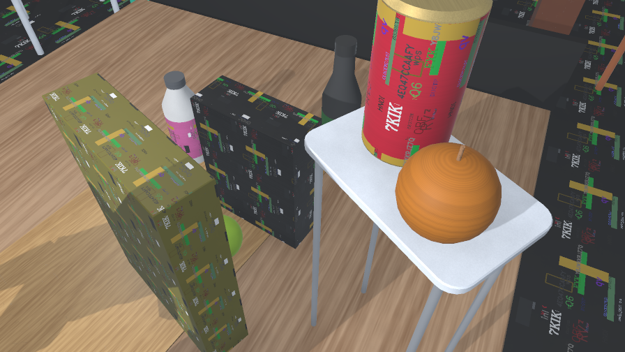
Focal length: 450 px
the bottle at column 181, row 115 distance to camera ... 27.3 inches.
front-most of the surface at column 441, row 283, the box at column 155, row 209 ... The surface at column 441, row 283.
the box at column 155, row 209 ↔ the surface at column 386, row 43 distance ... 7.9 inches.
depth at the surface at column 357, row 107 ... 26.6 inches.
estimated 3D distance, the surface at column 82, row 15 to the bottle at column 181, row 115 ... 80.3 inches.
depth to the surface at column 386, row 43 ... 10.7 inches.
proximity winner the surface at column 352, row 106 vs the surface at column 82, row 15 ... The surface at column 352, row 106.
